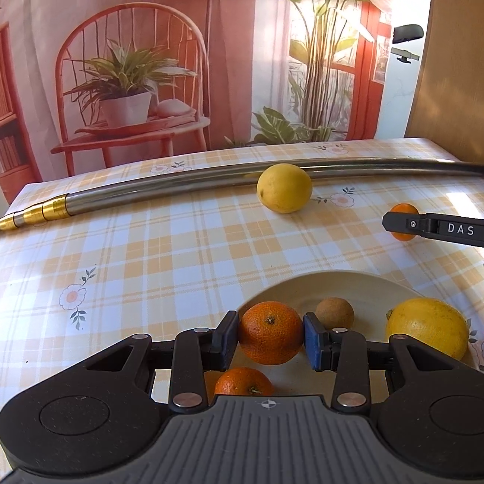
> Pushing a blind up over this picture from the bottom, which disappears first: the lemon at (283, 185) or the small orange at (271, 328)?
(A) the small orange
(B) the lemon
(A) the small orange
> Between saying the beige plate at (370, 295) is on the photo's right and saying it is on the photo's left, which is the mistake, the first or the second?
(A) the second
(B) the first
(A) the second
